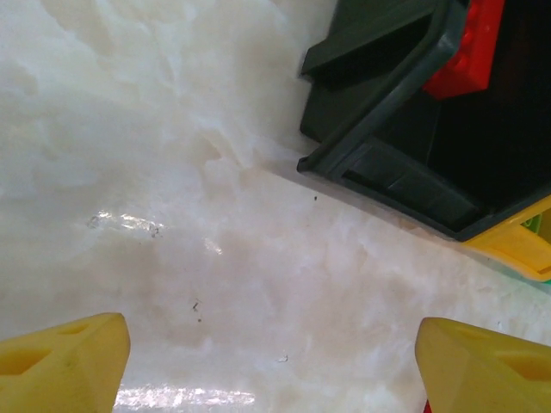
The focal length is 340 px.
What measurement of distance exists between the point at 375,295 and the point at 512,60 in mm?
158

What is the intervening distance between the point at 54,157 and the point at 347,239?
144 mm

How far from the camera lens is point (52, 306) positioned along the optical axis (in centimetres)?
11.8

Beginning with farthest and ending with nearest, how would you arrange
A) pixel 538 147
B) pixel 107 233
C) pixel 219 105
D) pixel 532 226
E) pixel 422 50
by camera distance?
pixel 532 226 → pixel 538 147 → pixel 219 105 → pixel 107 233 → pixel 422 50

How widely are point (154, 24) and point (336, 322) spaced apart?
16.9cm

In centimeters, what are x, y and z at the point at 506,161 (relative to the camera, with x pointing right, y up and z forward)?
(12.7, 2.6, 18.0)

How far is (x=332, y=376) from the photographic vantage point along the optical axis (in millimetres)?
191

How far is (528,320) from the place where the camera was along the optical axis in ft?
1.050

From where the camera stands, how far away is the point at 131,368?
133 millimetres

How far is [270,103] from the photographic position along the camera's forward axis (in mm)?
159

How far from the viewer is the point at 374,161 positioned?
13.6 centimetres

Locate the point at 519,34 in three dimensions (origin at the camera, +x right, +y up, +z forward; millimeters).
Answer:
(145, 101, 194)

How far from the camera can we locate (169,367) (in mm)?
141

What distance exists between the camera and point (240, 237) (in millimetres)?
155

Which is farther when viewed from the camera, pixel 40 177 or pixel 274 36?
pixel 274 36

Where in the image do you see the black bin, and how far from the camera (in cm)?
(405,172), 14.6 cm

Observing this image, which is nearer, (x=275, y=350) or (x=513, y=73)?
(x=275, y=350)

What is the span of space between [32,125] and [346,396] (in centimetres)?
20.5
